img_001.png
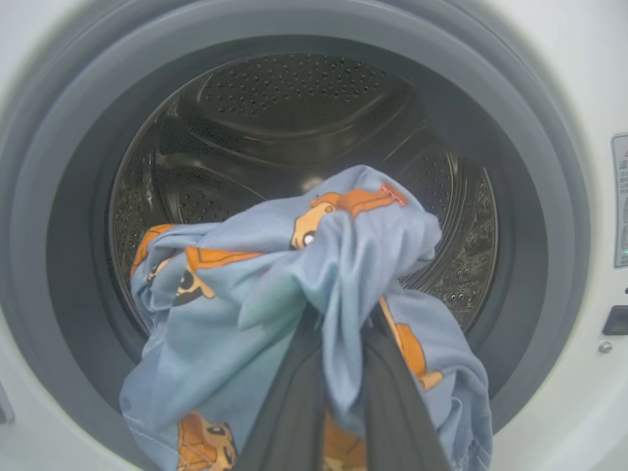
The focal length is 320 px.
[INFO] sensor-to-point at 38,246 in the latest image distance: 164 mm
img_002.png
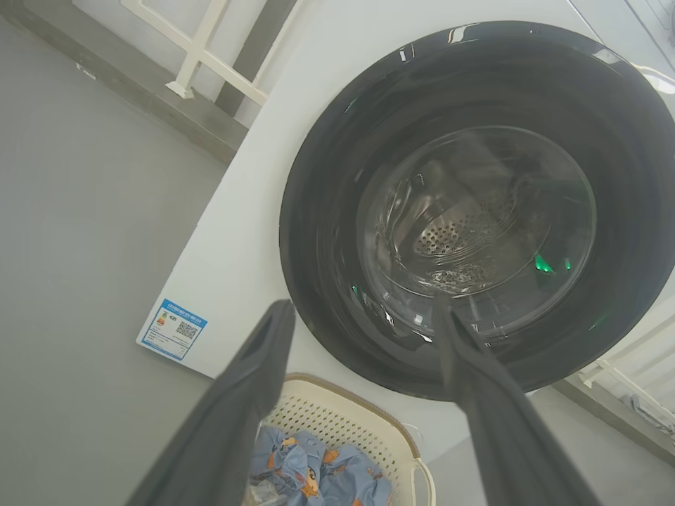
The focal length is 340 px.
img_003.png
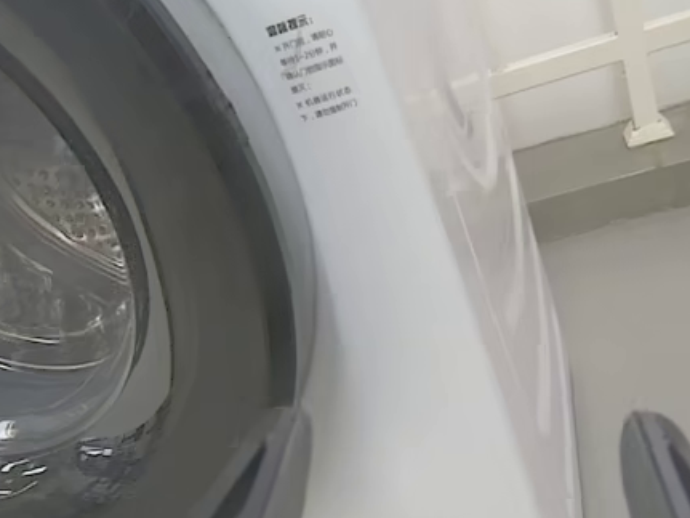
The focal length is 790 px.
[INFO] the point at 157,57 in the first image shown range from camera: 142 mm
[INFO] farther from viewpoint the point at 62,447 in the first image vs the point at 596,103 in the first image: the point at 62,447 in the first image
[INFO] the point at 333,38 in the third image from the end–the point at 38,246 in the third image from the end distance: 168 mm
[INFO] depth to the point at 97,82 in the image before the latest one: 1171 mm
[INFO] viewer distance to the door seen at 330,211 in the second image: 415 mm
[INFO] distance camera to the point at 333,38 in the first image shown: 139 mm
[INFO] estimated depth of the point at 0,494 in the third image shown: 533 mm
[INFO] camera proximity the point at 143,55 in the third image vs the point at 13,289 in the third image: the point at 143,55 in the third image
